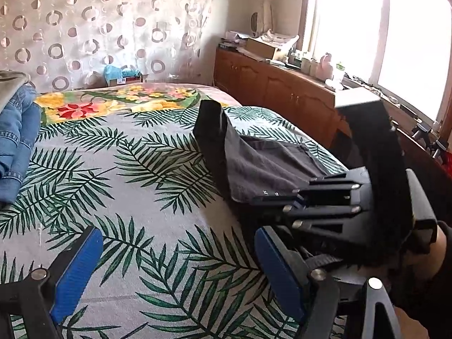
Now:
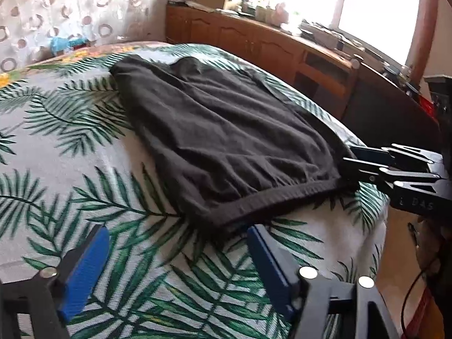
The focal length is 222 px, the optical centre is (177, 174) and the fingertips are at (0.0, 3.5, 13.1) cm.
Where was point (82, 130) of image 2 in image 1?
[177, 189]
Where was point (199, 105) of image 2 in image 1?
[273, 182]
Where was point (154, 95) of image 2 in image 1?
[239, 168]
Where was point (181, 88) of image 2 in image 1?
[258, 162]
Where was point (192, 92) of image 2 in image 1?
[267, 168]
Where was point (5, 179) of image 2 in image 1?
[107, 222]
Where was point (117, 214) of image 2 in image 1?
[216, 265]
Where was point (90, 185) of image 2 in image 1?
[193, 240]
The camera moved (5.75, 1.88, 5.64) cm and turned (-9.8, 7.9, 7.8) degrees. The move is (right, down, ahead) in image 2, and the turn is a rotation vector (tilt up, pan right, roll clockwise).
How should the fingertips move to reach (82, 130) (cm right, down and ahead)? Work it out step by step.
Match in image 1: (177, 189)
Lens distortion: too large to triangulate
Estimated depth ≈ 20.2 cm
Right of the camera ≈ -9.4 cm
Down from the camera ≈ -4.3 cm
Offset = (right, down, depth) - fingertips = (-9.4, -4.3, 20.2) - (0.0, 3.5, 13.1) = (-9.4, -7.8, 7.1) cm
Is that point where the fingertips would close? no
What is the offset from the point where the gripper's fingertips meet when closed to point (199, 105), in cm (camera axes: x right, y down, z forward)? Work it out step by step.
Match in image 1: (273, 182)
Lens distortion: too large to triangulate
Estimated depth ≈ 21.6 cm
Right of the camera ≈ 2.2 cm
Down from the camera ≈ -7.0 cm
Offset = (right, down, depth) - fingertips = (2.2, -7.0, 21.6) - (0.0, 3.5, 13.1) = (2.2, -10.5, 8.5) cm
Is that point where the fingertips would close? no
